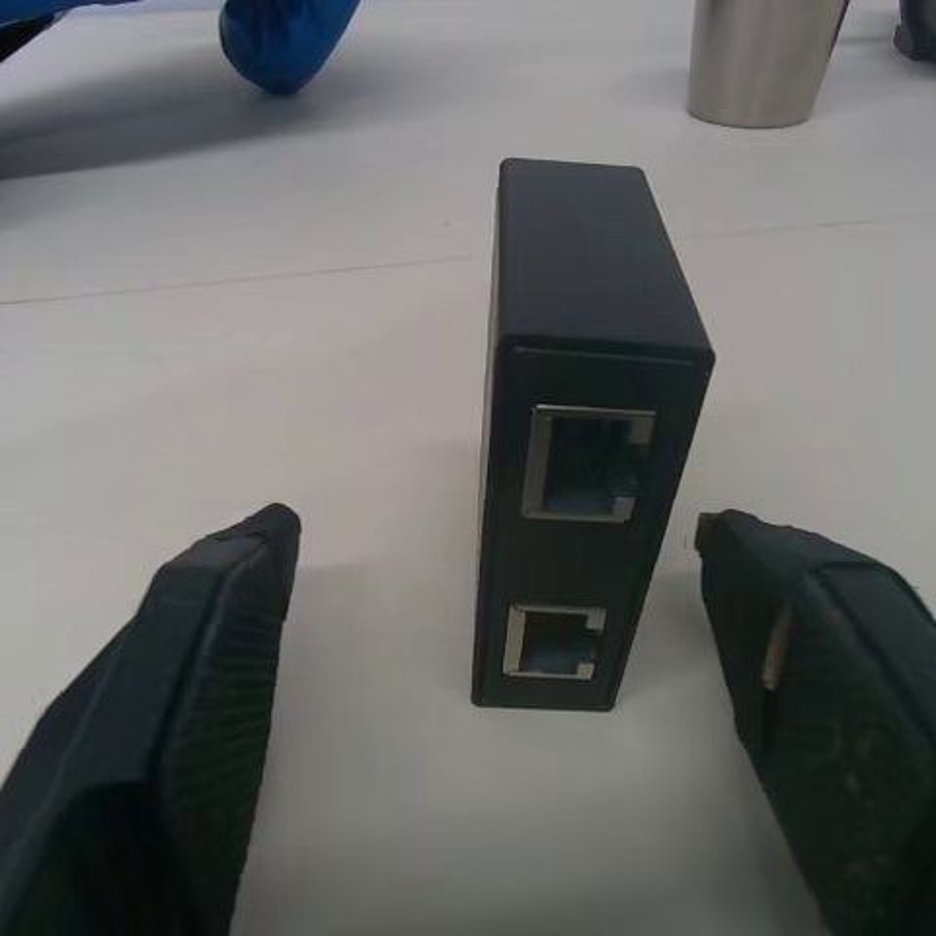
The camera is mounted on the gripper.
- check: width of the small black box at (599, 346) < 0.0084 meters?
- Nope
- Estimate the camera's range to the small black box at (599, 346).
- 74 millimeters from the camera.
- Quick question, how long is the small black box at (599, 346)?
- 75 millimeters end to end.
